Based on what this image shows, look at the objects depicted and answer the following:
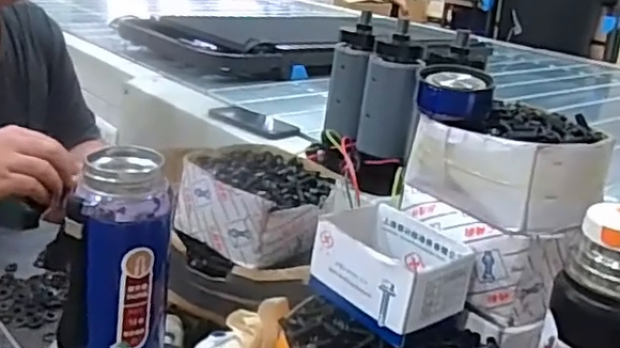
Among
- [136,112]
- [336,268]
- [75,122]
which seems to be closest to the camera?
[336,268]

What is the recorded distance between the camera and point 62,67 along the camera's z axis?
3.593ft

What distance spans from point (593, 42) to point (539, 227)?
2071 mm

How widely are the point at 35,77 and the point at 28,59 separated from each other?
0.032 meters

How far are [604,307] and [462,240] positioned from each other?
0.132 m

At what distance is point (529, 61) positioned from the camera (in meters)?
2.274

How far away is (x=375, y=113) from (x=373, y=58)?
0.076m

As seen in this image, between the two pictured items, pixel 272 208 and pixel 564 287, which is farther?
pixel 272 208

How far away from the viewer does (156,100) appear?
1.266 metres

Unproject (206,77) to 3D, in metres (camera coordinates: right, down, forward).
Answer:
(-0.236, -0.220, 1.466)

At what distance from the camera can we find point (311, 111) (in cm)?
123.3

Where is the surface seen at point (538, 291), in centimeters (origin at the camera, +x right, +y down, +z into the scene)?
(19.5, 10.0, 59.9)

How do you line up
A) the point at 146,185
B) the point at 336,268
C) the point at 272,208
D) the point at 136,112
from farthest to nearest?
the point at 136,112 → the point at 272,208 → the point at 336,268 → the point at 146,185

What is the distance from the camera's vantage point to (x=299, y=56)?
62.30 inches

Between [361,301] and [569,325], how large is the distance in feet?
0.519

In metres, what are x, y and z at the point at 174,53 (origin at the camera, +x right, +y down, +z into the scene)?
(-0.323, -0.286, 1.526)

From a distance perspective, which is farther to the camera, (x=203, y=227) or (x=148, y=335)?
(x=203, y=227)

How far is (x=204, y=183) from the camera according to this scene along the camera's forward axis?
2.276ft

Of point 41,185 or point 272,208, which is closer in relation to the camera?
point 272,208

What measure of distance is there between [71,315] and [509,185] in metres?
0.372

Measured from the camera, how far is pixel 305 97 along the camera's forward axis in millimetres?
1305

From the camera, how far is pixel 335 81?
37.94 inches

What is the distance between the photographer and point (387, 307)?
55.4 cm
